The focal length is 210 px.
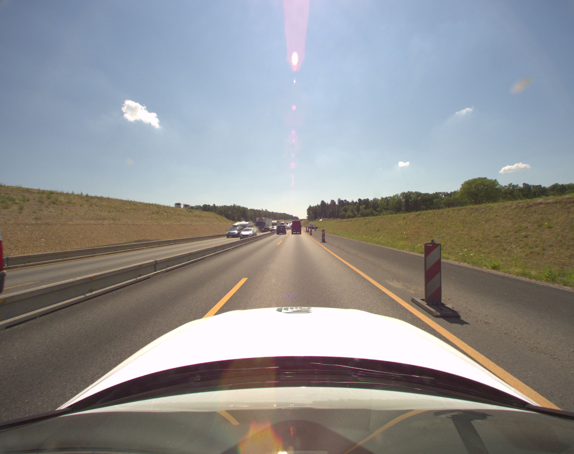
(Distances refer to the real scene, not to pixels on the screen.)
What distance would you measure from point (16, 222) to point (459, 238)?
1926 cm

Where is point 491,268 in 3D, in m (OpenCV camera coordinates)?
(7.76, 1.63, 8.31)

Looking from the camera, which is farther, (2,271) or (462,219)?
(462,219)

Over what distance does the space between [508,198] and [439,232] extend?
4.67 metres

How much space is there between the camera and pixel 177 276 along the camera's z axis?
269 inches

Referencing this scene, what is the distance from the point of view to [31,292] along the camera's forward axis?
12.1ft

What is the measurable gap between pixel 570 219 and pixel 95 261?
2245cm

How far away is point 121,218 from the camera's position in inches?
2251

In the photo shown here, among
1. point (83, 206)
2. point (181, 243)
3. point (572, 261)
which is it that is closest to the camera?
point (572, 261)

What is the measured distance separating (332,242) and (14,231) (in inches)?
753

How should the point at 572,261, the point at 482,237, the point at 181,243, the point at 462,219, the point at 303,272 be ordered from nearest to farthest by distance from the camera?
the point at 303,272, the point at 572,261, the point at 482,237, the point at 462,219, the point at 181,243

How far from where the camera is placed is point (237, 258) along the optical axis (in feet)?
35.5

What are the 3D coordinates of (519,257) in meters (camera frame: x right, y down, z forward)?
(10.07, 1.39, 9.48)

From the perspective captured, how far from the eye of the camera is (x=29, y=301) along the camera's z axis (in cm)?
370

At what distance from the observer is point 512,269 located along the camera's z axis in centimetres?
767

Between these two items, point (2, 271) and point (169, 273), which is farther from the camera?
point (169, 273)

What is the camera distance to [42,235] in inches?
182

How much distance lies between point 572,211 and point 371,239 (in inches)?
581

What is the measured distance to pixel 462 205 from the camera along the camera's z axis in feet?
61.6

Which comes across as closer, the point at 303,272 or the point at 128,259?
the point at 303,272

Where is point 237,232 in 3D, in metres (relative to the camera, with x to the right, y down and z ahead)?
(-8.15, 1.01, 32.92)

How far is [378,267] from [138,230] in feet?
192

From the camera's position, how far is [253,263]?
904cm
